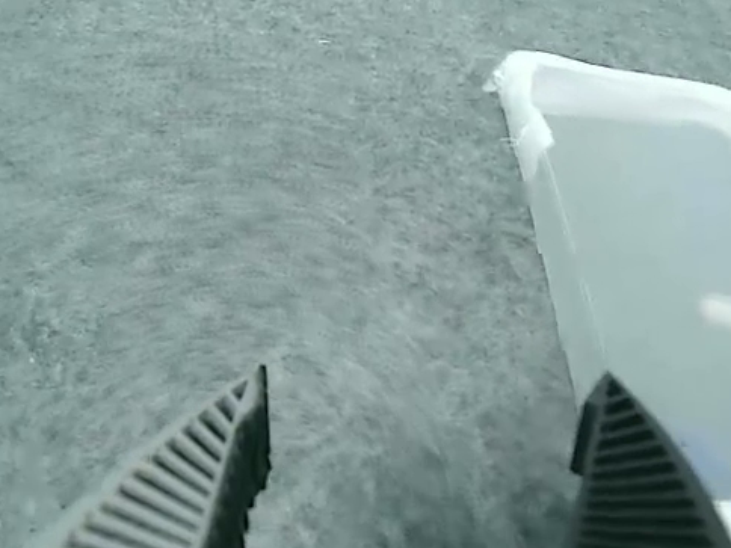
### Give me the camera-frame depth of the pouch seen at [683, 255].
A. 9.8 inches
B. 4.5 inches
A. 9.8 inches

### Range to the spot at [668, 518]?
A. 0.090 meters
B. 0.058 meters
A. 0.090 meters

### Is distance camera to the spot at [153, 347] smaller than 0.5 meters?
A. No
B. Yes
B. Yes

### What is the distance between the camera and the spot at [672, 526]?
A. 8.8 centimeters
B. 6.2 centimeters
A. 8.8 centimeters

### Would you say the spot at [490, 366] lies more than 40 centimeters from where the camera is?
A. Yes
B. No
B. No

